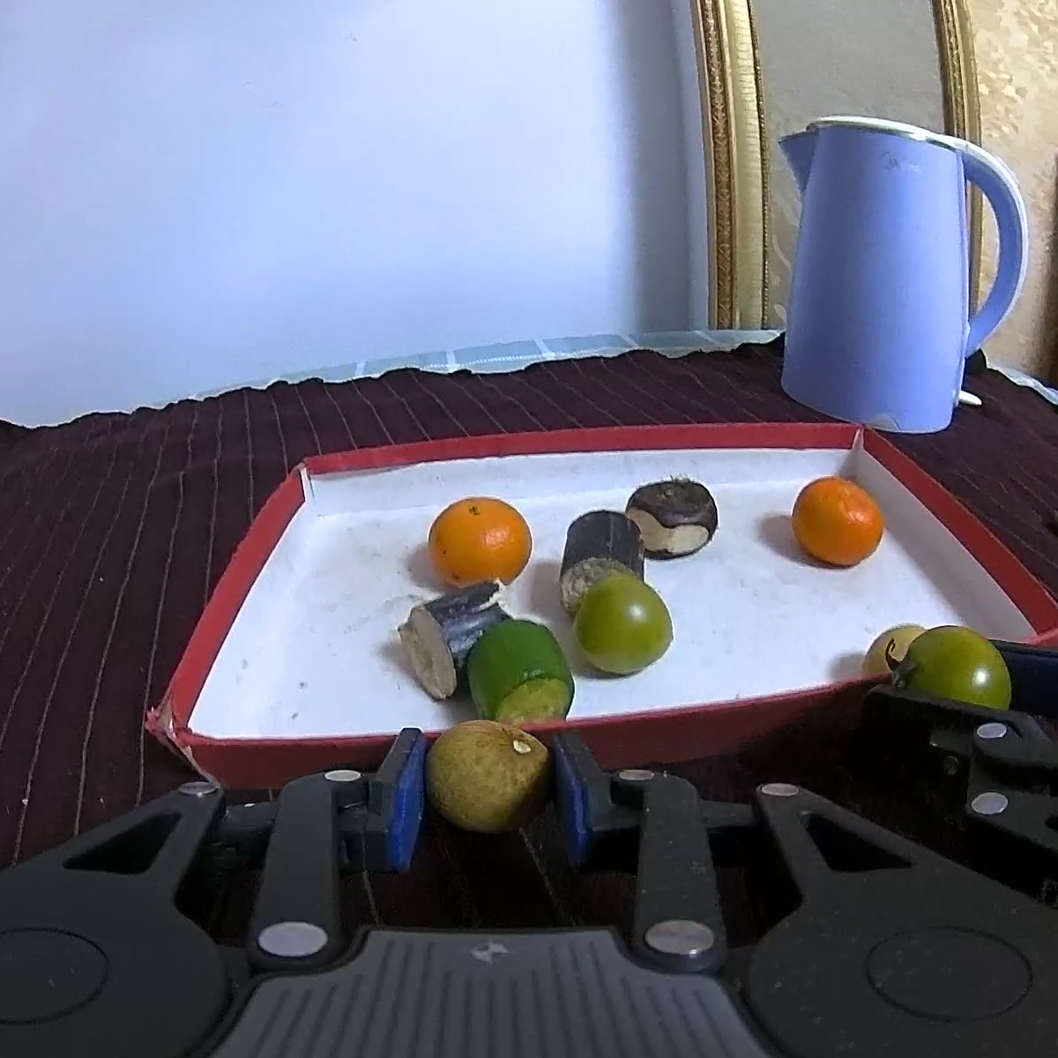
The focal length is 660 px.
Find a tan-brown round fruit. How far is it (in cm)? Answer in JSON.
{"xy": [487, 773], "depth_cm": 13.6}
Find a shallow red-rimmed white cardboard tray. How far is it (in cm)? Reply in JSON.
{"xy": [291, 678], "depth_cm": 24.6}
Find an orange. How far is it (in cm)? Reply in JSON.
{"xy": [835, 515], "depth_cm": 26.1}
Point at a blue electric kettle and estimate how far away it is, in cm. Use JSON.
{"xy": [879, 339], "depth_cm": 39.1}
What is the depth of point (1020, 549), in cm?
27.3
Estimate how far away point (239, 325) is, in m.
0.847
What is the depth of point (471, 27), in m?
0.617
